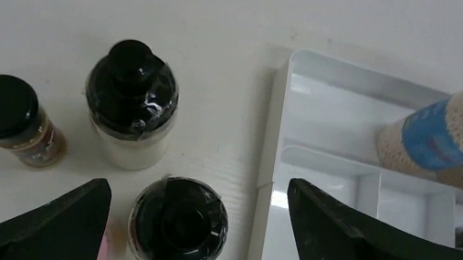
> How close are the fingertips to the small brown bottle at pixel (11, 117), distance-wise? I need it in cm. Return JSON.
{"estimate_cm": 13.0}
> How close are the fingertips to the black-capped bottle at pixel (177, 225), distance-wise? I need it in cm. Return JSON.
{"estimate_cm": 4.3}
